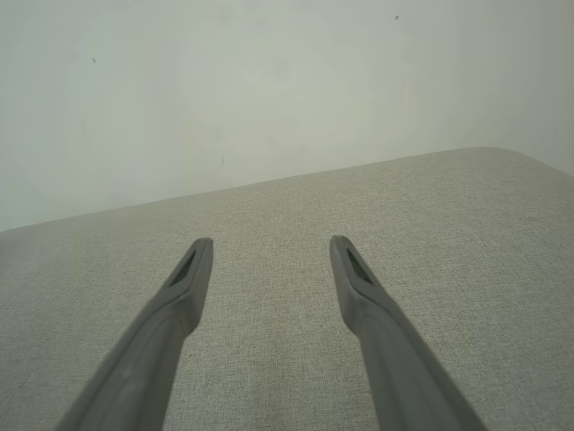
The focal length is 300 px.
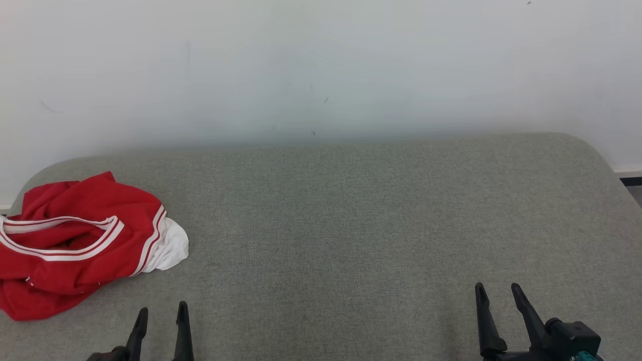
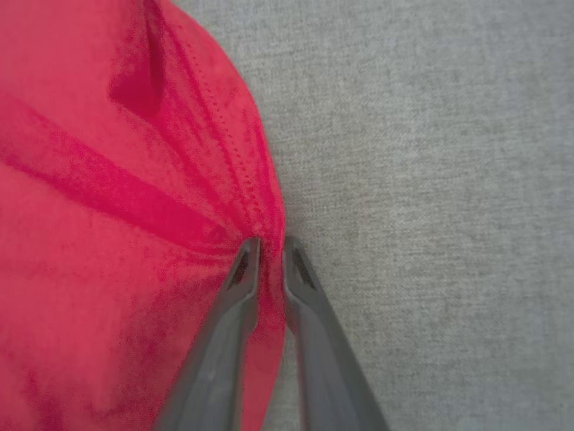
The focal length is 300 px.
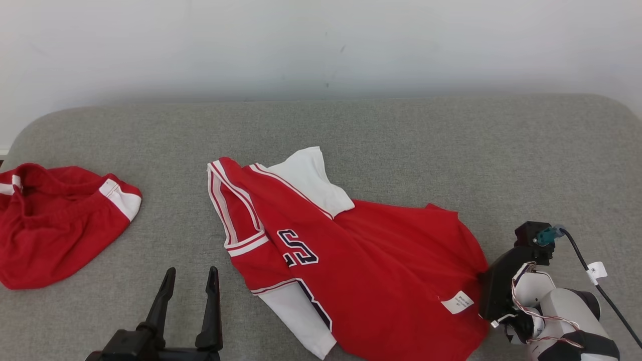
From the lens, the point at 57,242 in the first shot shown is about 403 millimetres away.
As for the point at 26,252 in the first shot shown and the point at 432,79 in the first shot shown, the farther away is the point at 432,79 in the first shot shown.
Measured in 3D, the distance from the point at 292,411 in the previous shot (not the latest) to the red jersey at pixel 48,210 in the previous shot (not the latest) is 116 millimetres.
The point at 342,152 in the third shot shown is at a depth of 101 millimetres.
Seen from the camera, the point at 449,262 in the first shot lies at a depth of 248 millimetres.
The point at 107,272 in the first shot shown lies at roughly 316 millimetres from the camera.
